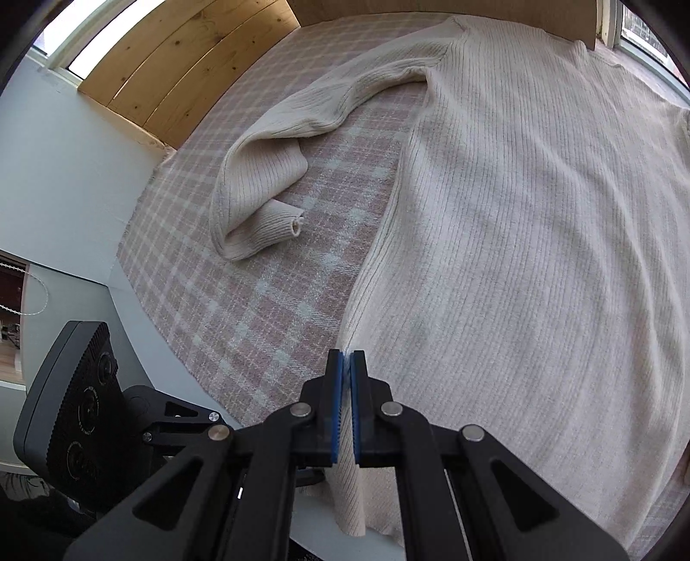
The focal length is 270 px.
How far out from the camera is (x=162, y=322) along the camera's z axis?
0.243 m

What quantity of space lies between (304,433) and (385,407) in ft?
0.087

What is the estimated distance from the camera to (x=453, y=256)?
13.8 centimetres

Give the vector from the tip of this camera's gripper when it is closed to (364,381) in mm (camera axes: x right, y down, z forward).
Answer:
(6, -3, -37)

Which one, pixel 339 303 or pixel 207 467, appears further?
pixel 339 303

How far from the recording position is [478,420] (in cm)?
11.3

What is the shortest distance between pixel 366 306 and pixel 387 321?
0.045ft

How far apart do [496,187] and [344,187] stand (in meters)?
0.105

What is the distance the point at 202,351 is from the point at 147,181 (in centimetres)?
39.5

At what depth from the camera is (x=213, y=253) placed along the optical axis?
0.738 feet

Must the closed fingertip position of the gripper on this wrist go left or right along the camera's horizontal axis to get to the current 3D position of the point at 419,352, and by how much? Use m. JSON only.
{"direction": "right", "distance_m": 0.038}

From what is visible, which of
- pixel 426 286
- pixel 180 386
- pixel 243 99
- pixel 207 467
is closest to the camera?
pixel 207 467

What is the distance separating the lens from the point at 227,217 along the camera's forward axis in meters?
0.167

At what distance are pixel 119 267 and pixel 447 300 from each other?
515mm

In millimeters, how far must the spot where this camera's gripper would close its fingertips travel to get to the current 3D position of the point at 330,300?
48

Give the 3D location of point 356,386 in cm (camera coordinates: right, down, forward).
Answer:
(0.4, 3.5, 9.1)

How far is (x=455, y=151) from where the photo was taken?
14.7cm

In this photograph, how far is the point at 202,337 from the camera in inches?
8.22

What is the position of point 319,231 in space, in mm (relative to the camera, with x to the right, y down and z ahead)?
(-18, -39, 181)

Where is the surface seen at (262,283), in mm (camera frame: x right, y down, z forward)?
(-61, -3, 192)

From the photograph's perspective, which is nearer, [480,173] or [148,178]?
[480,173]

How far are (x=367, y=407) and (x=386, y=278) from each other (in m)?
0.082

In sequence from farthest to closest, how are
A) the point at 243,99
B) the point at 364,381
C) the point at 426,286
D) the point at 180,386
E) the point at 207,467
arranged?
1. the point at 243,99
2. the point at 180,386
3. the point at 426,286
4. the point at 364,381
5. the point at 207,467

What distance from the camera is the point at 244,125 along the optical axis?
0.264 metres

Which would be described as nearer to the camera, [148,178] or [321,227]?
[321,227]

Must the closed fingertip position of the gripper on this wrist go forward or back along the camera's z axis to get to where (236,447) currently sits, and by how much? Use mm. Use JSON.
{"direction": "back", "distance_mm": 67}

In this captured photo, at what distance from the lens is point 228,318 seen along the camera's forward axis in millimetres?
200
